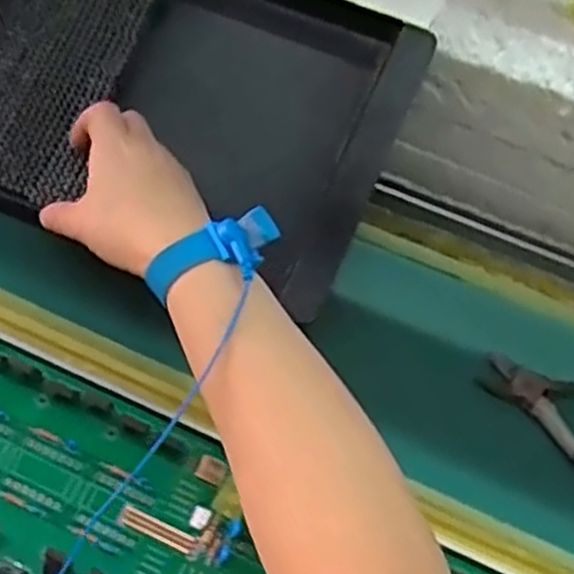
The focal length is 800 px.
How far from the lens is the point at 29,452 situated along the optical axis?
43.5 cm

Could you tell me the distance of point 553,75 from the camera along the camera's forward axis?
59.8 cm

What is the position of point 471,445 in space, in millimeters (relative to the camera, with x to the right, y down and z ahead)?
(109, 100, 521)

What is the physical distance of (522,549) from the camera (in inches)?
18.49

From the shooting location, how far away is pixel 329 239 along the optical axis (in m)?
0.492

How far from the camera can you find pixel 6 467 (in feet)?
1.406

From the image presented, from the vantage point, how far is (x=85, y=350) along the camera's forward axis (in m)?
0.464

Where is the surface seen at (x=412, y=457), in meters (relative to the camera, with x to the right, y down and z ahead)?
(0.075, 0.110, 0.524)

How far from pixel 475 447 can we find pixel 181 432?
0.612 feet

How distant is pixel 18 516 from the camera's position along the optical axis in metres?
0.412

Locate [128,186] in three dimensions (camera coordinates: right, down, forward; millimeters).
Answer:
(-90, -55, 442)

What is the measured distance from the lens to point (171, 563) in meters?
0.423

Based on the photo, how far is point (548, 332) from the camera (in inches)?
22.84

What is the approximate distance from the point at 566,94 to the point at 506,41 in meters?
0.054

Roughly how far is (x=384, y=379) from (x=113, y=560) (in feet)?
0.680

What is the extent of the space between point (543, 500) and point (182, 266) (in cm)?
27.2
